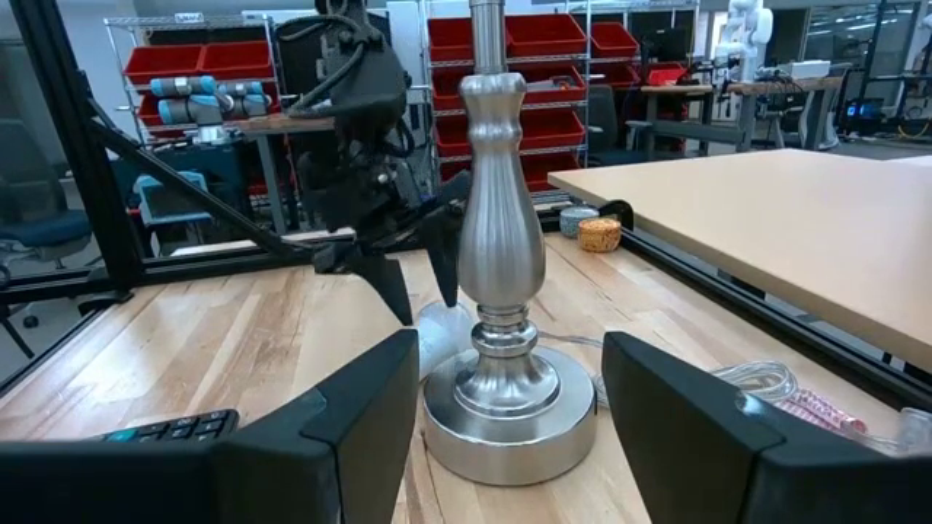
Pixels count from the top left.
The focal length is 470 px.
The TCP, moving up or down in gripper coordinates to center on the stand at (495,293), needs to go 6.4 cm down.
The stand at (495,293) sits 18.5 cm from the gripper's fingertips.
